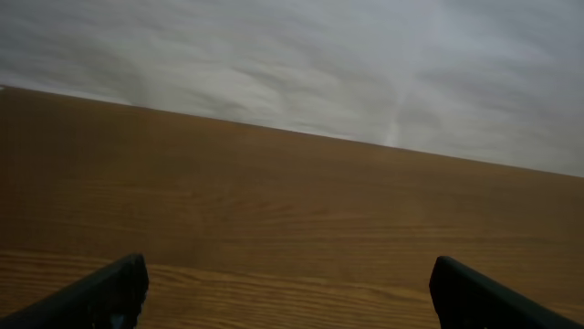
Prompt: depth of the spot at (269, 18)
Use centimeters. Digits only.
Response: 54.0

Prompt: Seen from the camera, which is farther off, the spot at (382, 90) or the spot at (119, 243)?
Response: spot at (382, 90)

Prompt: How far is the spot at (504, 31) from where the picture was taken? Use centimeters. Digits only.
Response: 55.2

